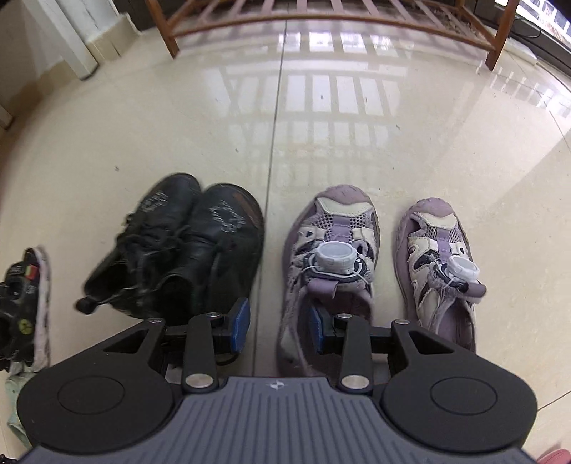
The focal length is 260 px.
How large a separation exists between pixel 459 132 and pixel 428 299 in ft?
0.90

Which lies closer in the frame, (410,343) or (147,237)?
(410,343)

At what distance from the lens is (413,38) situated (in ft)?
1.29

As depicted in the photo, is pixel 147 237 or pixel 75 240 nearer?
pixel 147 237

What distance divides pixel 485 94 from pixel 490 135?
0.12 metres

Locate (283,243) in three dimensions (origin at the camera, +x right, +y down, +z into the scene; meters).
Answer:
(0.004, 0.007, 0.274)

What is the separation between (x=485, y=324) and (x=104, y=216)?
0.50 metres

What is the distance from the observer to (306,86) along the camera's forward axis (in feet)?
1.15

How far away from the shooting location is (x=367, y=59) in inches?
14.47

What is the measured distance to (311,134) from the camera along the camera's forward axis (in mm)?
318

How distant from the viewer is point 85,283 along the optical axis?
19.3cm

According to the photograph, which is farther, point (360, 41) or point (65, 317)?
point (360, 41)

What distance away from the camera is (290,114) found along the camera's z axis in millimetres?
334

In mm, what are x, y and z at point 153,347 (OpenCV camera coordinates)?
(-36, 32, 65)

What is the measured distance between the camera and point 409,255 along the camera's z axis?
0.761 ft

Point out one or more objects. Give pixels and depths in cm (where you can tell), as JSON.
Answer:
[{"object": "black boots", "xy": [178, 246], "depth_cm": 21.4}, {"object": "wooden rack", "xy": [321, 18], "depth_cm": 35.9}, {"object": "lilac sandals", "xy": [331, 257]}]

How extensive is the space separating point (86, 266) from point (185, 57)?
43.8 centimetres

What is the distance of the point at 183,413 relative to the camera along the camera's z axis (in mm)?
43
